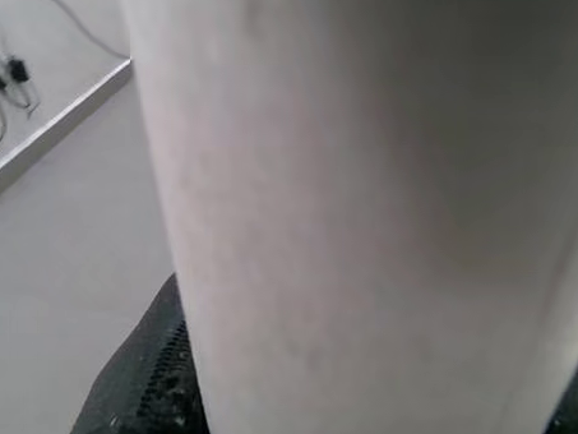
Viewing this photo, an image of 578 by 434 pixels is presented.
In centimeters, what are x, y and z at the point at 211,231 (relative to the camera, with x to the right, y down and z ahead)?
(-0.8, 0.2, 5.4)

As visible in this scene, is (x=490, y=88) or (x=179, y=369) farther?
(x=179, y=369)

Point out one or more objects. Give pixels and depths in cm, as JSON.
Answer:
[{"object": "leg", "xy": [396, 195], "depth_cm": 4.8}]

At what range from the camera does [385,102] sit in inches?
1.82

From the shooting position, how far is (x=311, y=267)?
50 mm

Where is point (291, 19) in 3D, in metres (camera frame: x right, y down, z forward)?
(0.000, -0.017, 0.045)

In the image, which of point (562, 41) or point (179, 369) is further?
point (179, 369)

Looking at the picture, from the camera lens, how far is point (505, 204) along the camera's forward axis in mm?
47

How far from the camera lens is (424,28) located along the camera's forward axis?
0.147 feet

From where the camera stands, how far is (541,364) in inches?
2.21

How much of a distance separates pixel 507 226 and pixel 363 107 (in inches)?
0.69

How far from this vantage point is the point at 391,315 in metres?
0.051

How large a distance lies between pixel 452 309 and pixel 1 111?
146.0 cm

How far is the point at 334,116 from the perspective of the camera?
47 mm

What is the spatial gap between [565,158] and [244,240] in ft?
0.102

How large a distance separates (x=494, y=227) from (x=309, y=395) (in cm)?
2.8

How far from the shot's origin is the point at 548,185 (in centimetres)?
4.7
